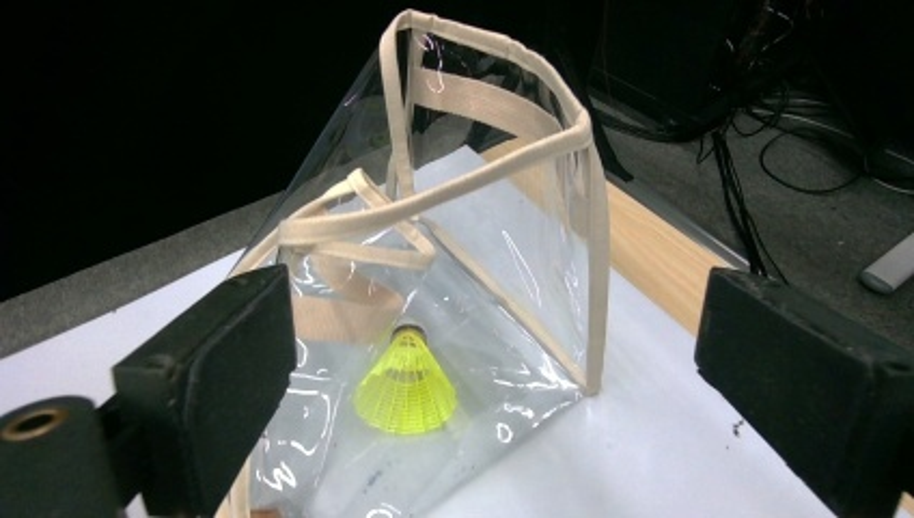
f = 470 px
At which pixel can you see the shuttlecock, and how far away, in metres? column 408, row 387, 0.303 metres
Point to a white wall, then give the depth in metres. no white wall in view
